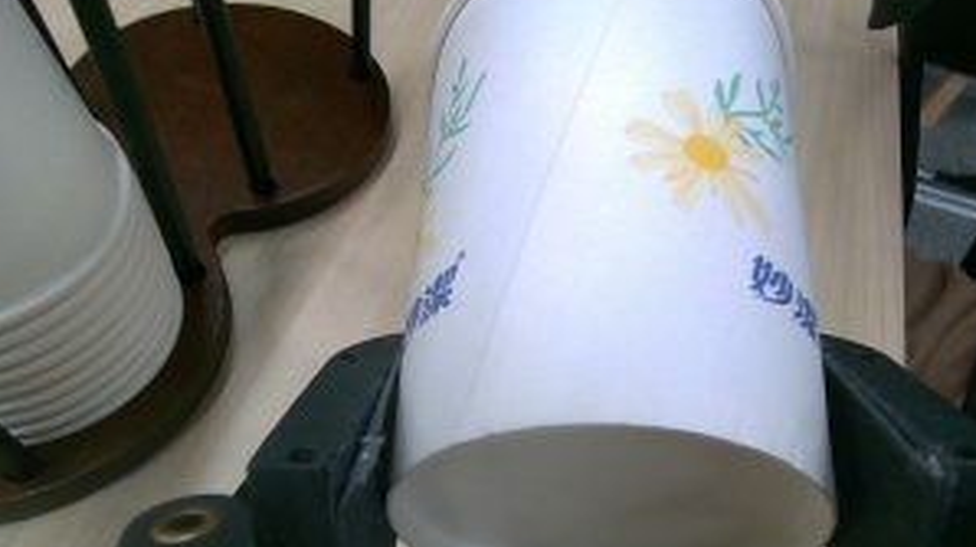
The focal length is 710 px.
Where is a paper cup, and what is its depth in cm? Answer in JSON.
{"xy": [614, 473], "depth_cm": 6.8}
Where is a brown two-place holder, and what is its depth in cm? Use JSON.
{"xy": [296, 119], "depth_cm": 24.1}
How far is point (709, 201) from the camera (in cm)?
7.3
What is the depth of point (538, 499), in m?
0.073
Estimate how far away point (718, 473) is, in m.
0.066
